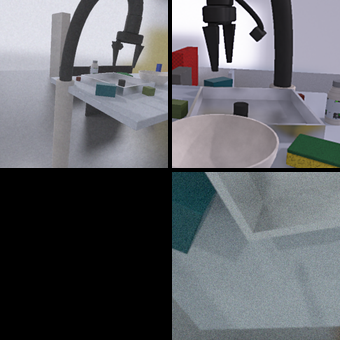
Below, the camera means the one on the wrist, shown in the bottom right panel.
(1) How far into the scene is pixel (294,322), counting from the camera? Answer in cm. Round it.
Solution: 38 centimetres
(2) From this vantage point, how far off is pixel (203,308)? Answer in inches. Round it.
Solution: 16 inches
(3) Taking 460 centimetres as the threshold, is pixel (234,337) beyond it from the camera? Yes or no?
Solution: no
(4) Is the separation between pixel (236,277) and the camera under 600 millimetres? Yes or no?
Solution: yes
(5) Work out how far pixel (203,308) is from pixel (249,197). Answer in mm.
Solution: 201 millimetres
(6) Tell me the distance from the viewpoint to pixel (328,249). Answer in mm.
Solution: 277 millimetres
